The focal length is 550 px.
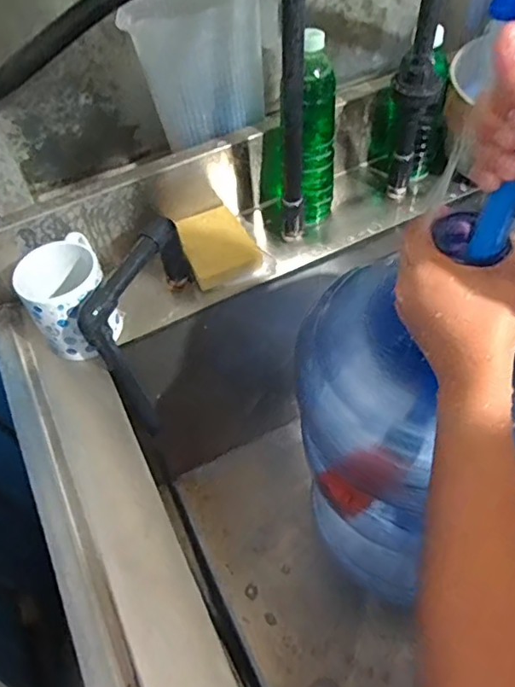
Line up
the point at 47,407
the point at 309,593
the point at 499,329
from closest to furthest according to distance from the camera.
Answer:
the point at 499,329, the point at 47,407, the point at 309,593

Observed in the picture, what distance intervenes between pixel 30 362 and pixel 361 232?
40.7 cm

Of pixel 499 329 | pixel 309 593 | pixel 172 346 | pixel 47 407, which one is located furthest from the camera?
pixel 309 593

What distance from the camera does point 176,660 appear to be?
0.410 m

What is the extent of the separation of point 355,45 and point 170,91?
327mm

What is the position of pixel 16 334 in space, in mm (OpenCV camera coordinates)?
(-259, -9, 595)

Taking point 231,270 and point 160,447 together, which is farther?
point 160,447

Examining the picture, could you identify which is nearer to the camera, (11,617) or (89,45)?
(89,45)

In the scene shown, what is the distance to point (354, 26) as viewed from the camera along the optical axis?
29.21 inches

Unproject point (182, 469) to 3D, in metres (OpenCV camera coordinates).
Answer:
(-0.116, 0.195, 0.854)

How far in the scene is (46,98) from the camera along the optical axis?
2.071ft

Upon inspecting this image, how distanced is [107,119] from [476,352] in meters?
0.538

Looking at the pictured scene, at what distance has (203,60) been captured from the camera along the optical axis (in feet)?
1.777

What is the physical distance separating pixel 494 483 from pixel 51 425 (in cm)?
39.3

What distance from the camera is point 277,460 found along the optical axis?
2.843 ft

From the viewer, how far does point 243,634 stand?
0.720 meters

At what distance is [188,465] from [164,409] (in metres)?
0.100

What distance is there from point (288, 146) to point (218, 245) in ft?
0.448

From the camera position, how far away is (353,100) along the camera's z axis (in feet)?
2.187

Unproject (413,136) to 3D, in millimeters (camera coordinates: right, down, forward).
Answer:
(190, -252, 673)

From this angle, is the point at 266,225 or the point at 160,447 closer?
the point at 266,225

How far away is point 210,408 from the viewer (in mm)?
853

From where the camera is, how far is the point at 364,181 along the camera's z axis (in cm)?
71.6
